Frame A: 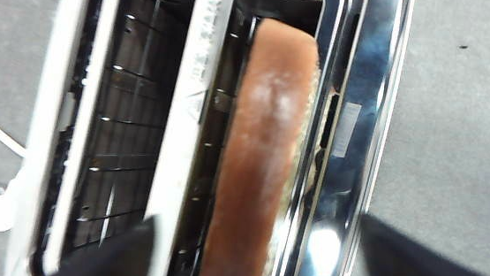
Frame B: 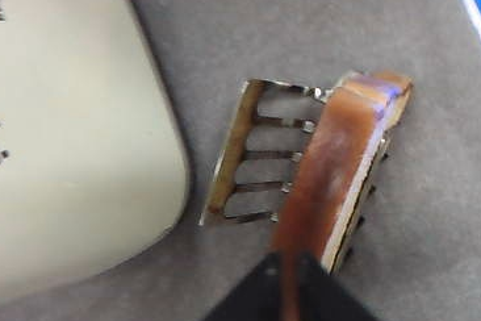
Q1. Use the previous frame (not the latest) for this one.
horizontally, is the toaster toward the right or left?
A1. left

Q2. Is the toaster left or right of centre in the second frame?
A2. left

